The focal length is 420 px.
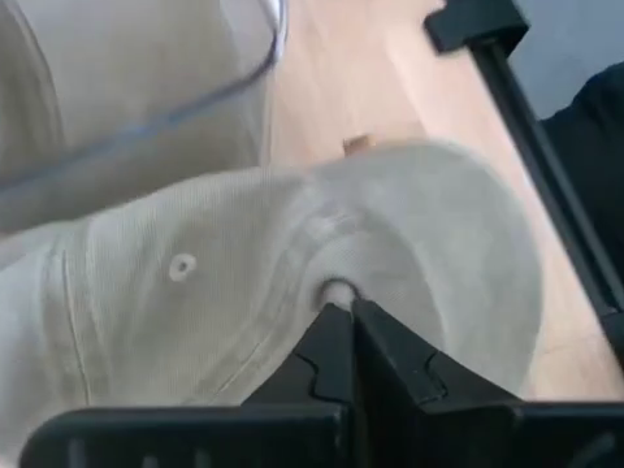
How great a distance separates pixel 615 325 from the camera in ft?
0.631

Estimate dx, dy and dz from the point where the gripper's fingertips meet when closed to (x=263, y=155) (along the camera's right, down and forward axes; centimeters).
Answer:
(-3.4, -6.1, 11.0)

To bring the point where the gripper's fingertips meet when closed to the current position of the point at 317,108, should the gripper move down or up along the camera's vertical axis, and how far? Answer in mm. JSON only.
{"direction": "up", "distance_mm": 87}

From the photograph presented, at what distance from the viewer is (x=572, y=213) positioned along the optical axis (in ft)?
0.674

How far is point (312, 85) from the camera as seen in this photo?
230mm

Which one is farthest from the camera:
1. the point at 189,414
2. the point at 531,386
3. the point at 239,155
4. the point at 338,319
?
the point at 239,155

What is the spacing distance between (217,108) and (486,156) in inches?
5.46

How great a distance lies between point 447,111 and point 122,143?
165 mm

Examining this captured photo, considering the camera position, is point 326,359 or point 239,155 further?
point 239,155

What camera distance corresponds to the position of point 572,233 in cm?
20.5

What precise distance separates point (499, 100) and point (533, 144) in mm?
30

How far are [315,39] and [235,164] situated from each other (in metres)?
0.086

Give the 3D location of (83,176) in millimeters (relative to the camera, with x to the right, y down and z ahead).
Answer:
(-106, -27, 193)

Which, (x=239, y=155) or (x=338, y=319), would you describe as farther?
(x=239, y=155)

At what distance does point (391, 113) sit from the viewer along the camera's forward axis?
0.225m

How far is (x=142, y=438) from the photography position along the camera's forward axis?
0.036 m

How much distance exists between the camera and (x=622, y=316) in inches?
7.54

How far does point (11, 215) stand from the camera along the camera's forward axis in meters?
0.193

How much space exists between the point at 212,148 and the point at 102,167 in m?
0.052

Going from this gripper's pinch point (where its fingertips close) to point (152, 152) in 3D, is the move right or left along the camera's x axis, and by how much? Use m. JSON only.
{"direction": "left", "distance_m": 0.085}

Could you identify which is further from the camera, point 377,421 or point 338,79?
point 338,79

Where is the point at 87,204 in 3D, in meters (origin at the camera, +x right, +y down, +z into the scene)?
(-0.108, -0.014, 0.201)

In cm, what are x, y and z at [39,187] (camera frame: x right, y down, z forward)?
(-12.4, -2.1, 18.9)

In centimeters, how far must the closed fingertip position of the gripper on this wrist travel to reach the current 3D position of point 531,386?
12.8

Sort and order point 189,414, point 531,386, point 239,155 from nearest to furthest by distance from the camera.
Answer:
point 189,414
point 531,386
point 239,155

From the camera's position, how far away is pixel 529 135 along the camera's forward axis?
21.8 cm

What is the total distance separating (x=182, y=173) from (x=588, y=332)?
0.209 meters
